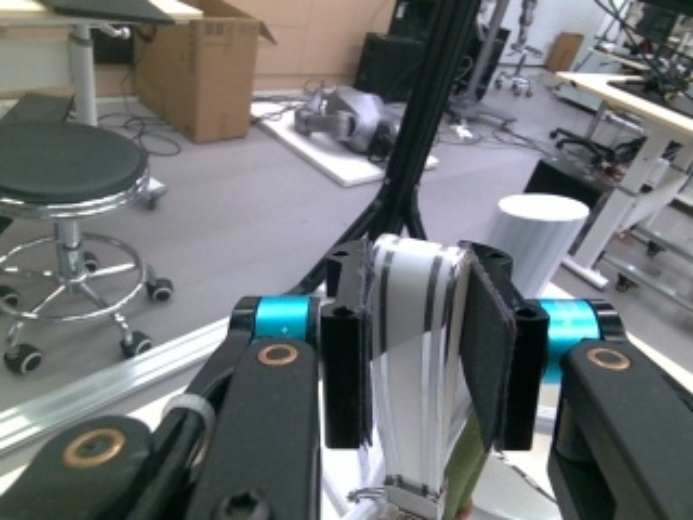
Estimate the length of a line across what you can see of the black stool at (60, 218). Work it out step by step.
Physical size ≈ 44.1 cm
Edges: (41, 121), (81, 319)
Size in pixels = √((81 − 41)² + (319 − 121)²) = 202 px
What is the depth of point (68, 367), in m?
1.01
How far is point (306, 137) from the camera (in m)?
2.28
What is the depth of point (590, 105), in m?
4.46
